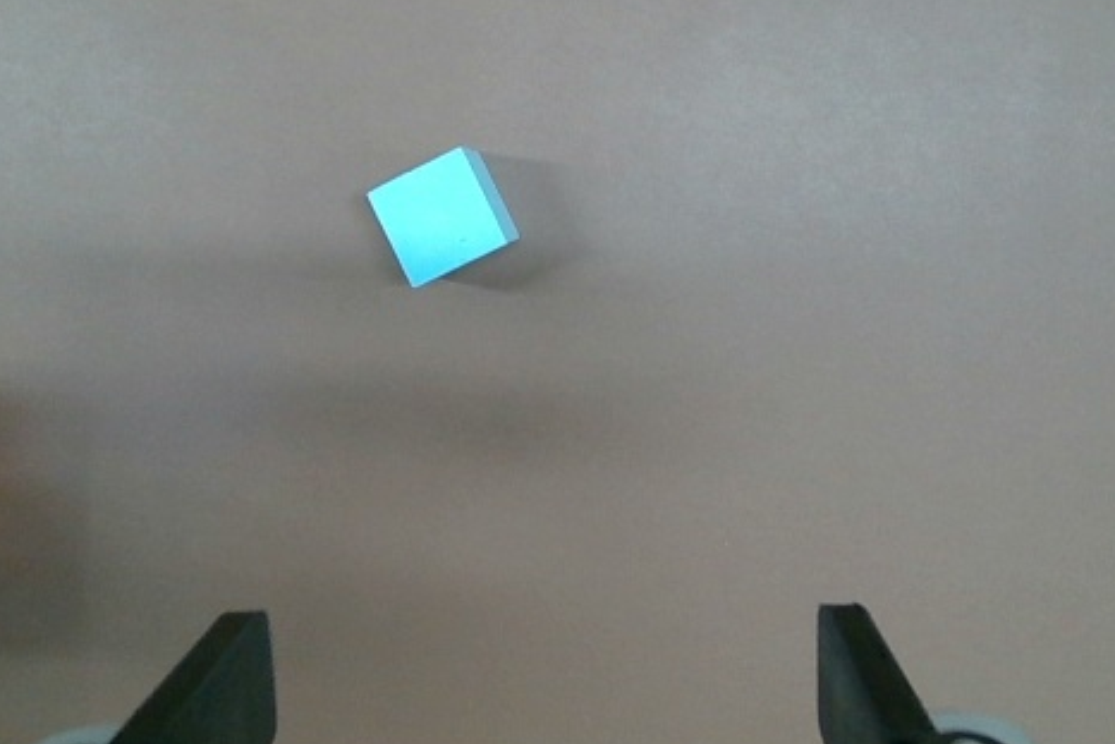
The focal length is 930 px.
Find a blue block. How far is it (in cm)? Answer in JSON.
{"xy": [441, 211], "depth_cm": 50.6}
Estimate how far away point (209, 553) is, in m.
0.599
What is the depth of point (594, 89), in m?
0.558
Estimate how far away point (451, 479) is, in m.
0.586
